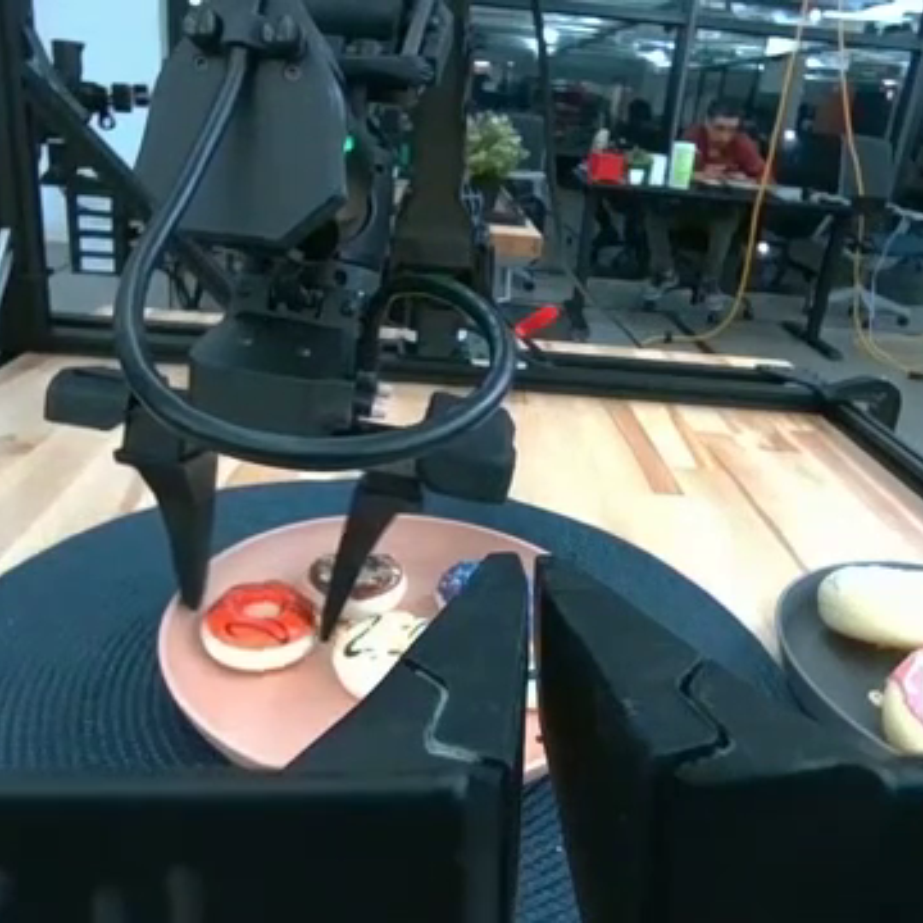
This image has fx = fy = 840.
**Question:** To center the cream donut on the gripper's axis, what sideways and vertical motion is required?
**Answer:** 19.3 cm right and 14.3 cm down to line up with the cream donut.

